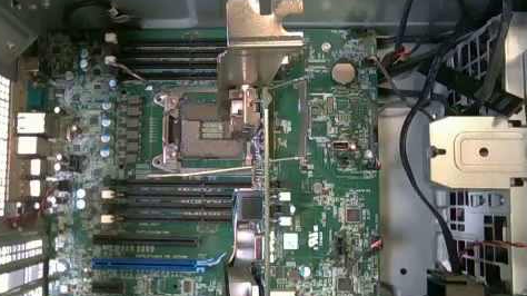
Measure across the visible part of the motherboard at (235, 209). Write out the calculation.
Physical size ≈ 28.7 cm
Opposite edges: (45, 214), (378, 206)
Size in the image = √((378 - 45)² + (214 - 206)²) = 333 px
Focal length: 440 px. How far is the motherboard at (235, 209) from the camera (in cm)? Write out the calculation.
Distance from the camera = focal length × physical size / size in the image = 440 × 28.7 / 333 = 37.9 cm
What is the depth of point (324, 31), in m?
0.38
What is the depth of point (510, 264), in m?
0.28
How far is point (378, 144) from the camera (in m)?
0.36
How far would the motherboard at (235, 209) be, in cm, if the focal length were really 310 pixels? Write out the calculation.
Distance from the camera = focal length × physical size / size in the image = 310 × 28.7 / 333 = 26.7 cm
